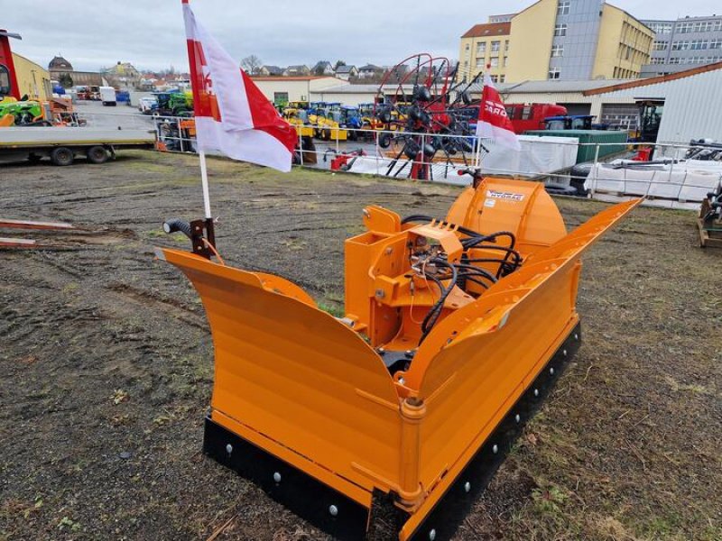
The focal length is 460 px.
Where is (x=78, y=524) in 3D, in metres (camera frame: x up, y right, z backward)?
(-1.19, -1.32, -2.17)

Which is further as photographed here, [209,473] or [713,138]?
[713,138]

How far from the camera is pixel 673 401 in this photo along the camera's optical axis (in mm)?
3186

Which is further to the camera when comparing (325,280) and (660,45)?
(660,45)

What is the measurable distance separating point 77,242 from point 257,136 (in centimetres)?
517

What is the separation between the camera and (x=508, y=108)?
26.5 m

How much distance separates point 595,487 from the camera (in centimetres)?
246

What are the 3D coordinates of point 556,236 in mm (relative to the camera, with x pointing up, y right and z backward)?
(274, 1582, -3744)

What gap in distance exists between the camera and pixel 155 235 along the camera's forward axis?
273 inches

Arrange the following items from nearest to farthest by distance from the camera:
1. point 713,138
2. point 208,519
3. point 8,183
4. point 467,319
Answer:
point 467,319 → point 208,519 → point 8,183 → point 713,138

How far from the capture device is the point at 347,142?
27.9m

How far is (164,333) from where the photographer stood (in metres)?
3.95

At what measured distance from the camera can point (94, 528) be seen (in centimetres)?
215

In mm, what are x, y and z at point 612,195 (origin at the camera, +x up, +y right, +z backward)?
(1731, 5774, -10625)

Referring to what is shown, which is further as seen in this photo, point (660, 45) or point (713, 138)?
point (660, 45)

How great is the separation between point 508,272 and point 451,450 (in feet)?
6.35

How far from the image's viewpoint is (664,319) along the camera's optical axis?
14.5ft

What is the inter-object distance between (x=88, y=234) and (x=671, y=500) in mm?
7405

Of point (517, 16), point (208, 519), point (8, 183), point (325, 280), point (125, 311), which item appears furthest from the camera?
point (517, 16)

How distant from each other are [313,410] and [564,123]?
2493 centimetres

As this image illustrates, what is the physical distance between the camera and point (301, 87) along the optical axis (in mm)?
57688

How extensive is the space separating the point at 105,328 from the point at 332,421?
2.89m

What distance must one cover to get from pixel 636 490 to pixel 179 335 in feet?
11.1
